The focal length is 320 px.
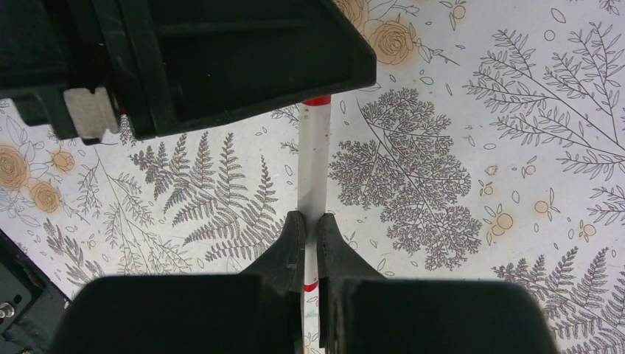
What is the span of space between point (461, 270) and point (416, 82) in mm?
135

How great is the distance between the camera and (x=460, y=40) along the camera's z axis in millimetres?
199

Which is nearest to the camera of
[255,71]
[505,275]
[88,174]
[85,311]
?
[85,311]

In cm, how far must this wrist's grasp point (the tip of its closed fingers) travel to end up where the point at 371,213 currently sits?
9.0

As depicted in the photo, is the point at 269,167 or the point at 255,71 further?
the point at 269,167

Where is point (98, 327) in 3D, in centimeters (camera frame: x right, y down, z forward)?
(-2.2, 1.5, 3.1)

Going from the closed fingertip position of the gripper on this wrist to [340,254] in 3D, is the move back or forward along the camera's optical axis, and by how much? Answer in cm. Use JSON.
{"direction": "back", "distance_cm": 5.7}

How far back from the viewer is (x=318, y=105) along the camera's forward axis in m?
0.123

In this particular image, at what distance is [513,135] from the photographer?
205mm

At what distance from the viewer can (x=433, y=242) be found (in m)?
0.226

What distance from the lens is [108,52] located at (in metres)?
0.066

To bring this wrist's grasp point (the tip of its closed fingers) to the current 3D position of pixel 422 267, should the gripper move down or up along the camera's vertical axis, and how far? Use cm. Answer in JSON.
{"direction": "down", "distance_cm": 4.5}

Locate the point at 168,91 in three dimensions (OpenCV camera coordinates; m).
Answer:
(-0.034, -0.020, 0.072)

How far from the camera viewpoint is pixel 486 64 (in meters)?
0.200

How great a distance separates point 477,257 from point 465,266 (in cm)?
1.1

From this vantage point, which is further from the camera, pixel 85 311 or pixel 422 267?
pixel 422 267

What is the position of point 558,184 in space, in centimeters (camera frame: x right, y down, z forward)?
(15.8, 0.2, 20.6)

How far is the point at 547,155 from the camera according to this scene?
8.02 inches

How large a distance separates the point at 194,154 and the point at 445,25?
19.6 cm

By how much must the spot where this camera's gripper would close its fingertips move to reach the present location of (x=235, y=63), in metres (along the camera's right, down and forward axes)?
(-0.022, -0.052, -0.058)

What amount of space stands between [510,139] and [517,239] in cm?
6.9

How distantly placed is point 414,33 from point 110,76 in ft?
0.612

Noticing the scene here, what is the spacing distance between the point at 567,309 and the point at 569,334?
1.9 cm

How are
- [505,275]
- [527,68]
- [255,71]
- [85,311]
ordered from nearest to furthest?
[85,311]
[255,71]
[527,68]
[505,275]

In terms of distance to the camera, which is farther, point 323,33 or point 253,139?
point 253,139

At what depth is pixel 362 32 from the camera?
0.208 metres

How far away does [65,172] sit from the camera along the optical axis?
0.266 metres
